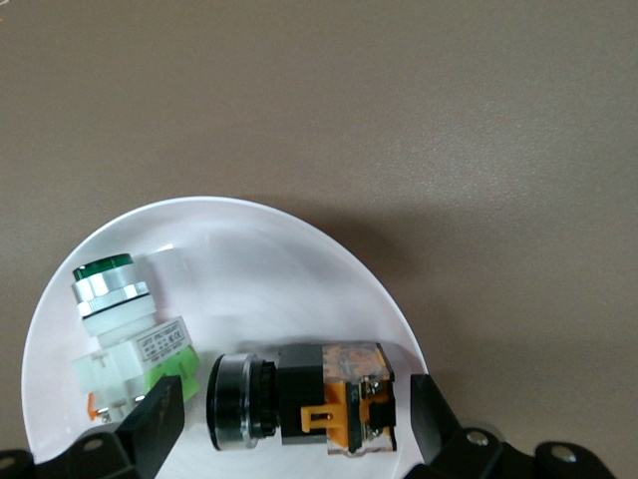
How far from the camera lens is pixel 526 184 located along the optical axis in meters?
0.15

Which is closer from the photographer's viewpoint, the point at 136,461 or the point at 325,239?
the point at 136,461

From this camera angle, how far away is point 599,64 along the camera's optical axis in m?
0.15

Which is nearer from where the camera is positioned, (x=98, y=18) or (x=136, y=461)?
(x=136, y=461)

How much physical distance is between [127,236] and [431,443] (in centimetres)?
14.5

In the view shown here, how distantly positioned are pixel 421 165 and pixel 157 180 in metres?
0.12

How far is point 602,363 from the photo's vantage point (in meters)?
0.15

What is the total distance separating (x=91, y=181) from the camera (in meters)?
0.19

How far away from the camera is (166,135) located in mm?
178

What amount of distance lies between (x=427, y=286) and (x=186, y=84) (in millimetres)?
140

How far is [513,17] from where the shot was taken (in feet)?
0.49

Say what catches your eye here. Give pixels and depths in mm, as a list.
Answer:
- orange switch (334, 402): 137 mm

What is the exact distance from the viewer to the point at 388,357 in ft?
0.53

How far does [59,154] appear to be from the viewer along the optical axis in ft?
0.62

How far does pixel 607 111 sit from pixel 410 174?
0.08 metres

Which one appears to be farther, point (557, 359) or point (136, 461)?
point (557, 359)

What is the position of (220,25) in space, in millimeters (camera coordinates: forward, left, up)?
(170, 45, 96)

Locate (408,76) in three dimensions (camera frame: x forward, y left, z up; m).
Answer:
(0.159, -0.036, 0.068)
